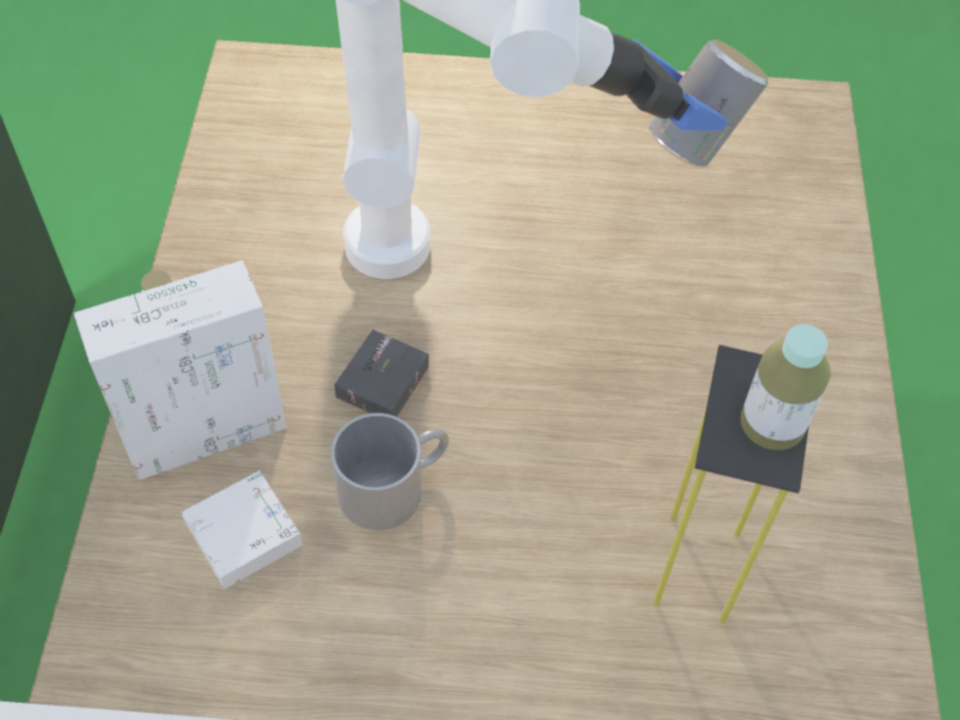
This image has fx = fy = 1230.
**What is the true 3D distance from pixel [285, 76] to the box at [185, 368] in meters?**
roughly 0.60 metres

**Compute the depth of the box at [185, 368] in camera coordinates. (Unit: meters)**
roughly 1.17 metres

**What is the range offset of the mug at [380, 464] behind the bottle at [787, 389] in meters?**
roughly 0.38 metres

